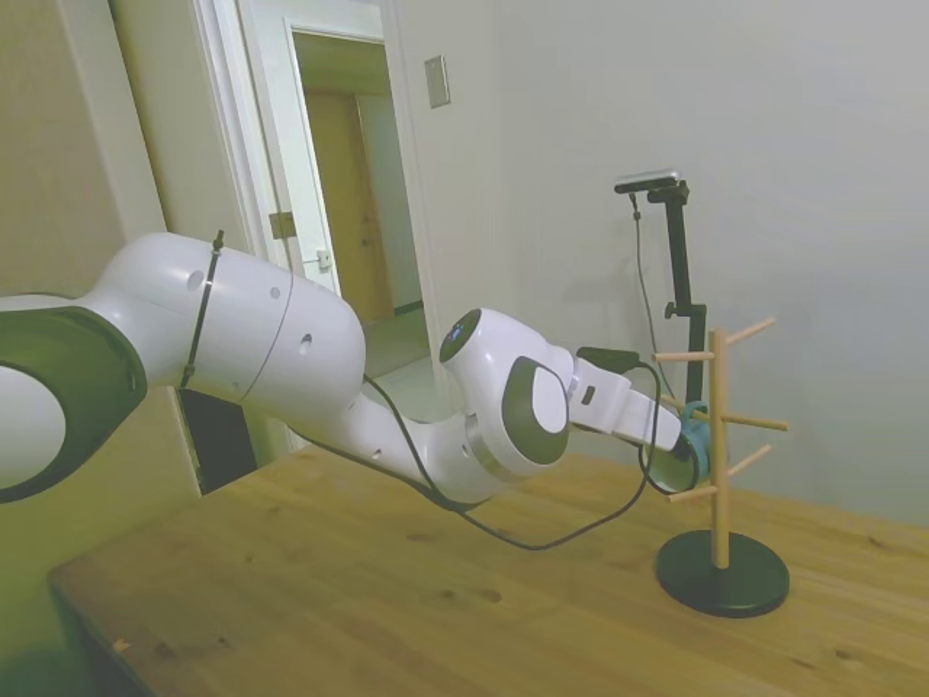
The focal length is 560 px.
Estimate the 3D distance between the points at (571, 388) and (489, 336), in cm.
11.4
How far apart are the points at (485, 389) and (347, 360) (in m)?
0.14
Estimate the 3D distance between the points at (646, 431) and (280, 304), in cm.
38.4
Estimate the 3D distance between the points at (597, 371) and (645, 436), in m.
0.08
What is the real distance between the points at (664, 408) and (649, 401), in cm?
1.9
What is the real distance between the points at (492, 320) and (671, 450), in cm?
28.2
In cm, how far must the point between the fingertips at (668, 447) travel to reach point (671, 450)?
7.2
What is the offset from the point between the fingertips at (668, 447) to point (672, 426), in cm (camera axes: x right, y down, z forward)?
-4.6, -4.8, -13.9
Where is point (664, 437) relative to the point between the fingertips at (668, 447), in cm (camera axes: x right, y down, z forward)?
-5.6, -3.6, -14.3
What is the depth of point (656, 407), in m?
0.59
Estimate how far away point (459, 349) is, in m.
0.56
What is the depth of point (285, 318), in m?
0.45
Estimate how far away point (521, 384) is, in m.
0.56
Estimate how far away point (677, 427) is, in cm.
60.4
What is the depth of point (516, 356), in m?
0.57
